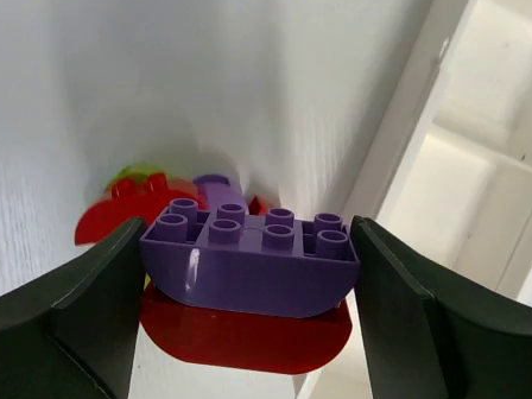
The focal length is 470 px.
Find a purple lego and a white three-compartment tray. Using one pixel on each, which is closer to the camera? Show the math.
Purple lego: at (274, 265), depth ~ 12.8 cm
White three-compartment tray: at (485, 146), depth ~ 29.1 cm
Compare the depths: 12.8 < 29.1
Answer: purple lego
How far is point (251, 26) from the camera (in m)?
0.270
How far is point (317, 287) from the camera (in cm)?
12.8
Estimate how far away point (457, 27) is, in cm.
22.5
